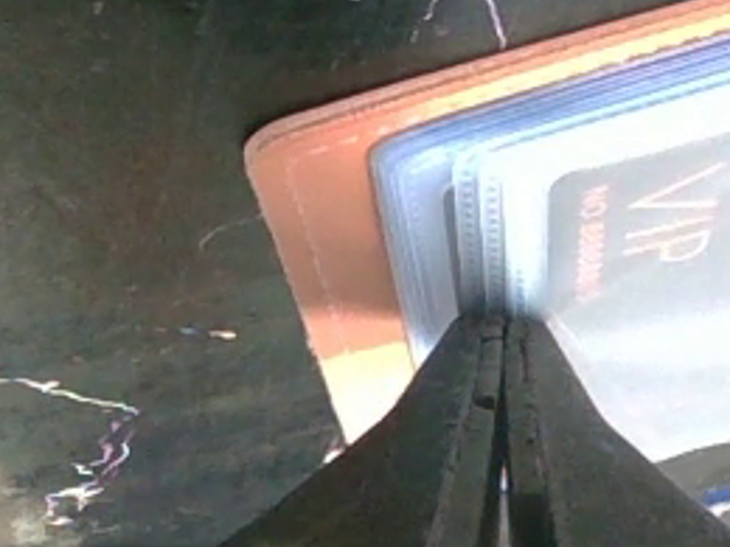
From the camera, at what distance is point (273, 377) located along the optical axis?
17.0 centimetres

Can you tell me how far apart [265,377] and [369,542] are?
9.0 cm

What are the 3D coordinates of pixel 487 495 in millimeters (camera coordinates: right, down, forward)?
(10, 17, 96)

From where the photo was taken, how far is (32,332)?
0.137 metres

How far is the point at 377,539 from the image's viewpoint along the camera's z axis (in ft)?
0.262

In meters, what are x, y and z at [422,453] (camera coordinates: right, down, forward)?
(0.005, 0.014, 0.097)

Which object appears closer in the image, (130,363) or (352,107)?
(352,107)

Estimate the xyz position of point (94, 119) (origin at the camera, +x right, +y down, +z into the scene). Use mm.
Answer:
(-22, -13, 105)

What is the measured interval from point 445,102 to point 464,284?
0.097 feet

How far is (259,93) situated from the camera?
108mm

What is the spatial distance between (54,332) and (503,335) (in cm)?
4.9

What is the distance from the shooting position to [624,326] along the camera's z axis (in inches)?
6.02

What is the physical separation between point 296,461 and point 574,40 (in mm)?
113

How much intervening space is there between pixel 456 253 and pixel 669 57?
0.032 metres

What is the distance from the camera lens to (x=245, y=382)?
0.170 m

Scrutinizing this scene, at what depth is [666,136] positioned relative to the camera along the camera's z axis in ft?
0.390

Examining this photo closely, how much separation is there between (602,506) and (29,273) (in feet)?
0.219

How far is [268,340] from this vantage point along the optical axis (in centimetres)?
15.8

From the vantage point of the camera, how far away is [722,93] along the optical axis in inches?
4.53
